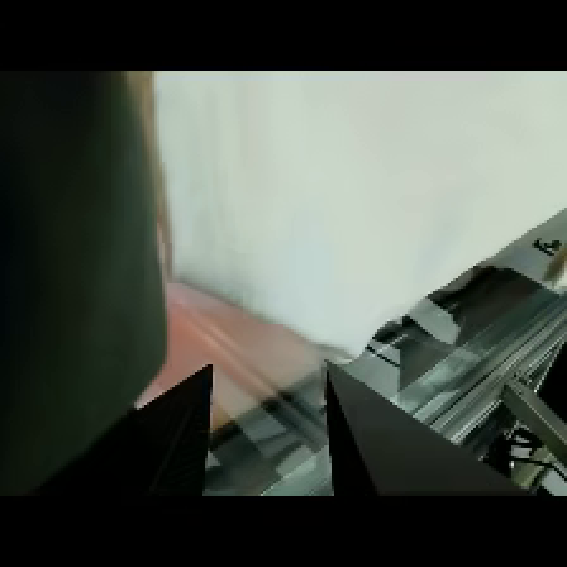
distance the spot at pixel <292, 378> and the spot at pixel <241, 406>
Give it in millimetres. Roughly 33 mm.
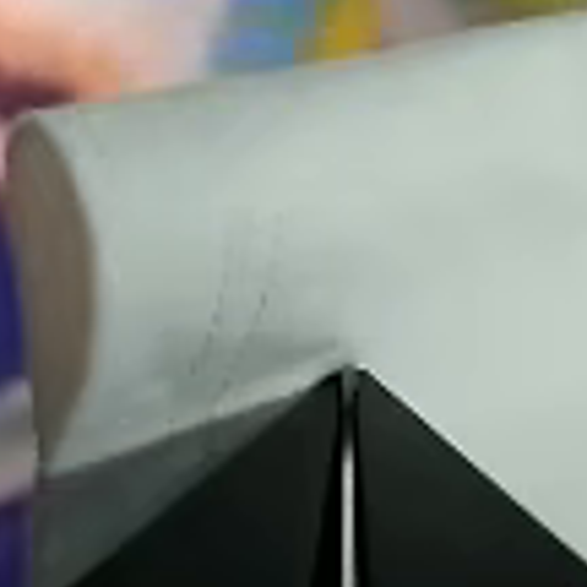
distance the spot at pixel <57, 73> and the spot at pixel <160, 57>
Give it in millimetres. Roughly 11 mm.
